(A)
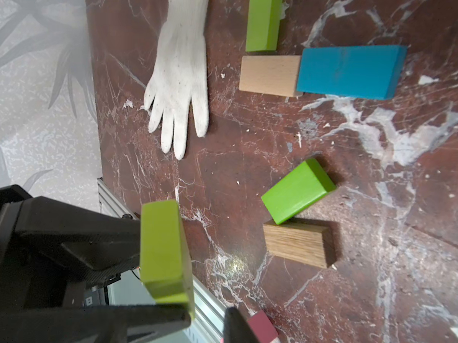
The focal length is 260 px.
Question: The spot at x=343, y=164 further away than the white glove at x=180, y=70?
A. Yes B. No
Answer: B

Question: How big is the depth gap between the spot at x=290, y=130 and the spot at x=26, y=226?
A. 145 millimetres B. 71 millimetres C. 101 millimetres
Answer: A

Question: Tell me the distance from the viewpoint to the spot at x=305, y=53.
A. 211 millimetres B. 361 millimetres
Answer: A

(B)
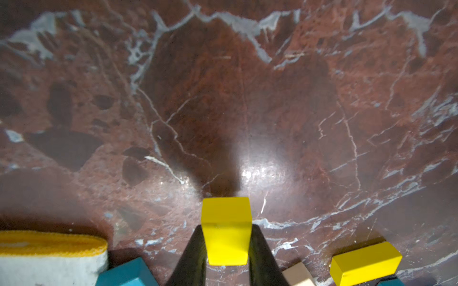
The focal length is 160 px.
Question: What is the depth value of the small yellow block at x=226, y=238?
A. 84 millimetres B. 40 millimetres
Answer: A

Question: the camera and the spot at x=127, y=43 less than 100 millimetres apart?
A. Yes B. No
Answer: A

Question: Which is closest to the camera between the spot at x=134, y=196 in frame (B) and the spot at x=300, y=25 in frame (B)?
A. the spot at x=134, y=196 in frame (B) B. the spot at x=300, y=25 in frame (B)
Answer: B

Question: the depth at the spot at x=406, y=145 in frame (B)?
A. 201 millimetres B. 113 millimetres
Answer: B

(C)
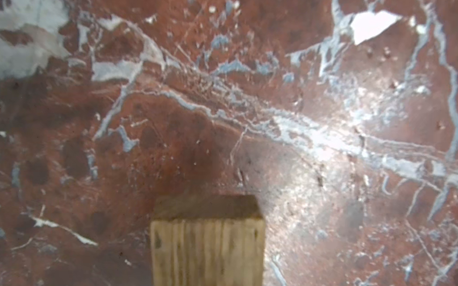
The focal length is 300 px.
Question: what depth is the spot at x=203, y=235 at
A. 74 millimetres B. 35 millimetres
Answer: A

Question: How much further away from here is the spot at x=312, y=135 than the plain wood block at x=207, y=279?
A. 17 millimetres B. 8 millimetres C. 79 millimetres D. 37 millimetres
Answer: D

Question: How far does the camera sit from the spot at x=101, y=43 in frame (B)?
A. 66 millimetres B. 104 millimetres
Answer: A

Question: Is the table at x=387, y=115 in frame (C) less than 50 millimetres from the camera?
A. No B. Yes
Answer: A

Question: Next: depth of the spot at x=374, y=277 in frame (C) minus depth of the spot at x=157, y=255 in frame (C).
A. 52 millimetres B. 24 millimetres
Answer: A

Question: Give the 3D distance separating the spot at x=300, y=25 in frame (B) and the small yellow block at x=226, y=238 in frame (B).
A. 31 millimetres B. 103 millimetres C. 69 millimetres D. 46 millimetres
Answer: B

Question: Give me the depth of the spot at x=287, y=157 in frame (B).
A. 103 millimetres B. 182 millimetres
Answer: A

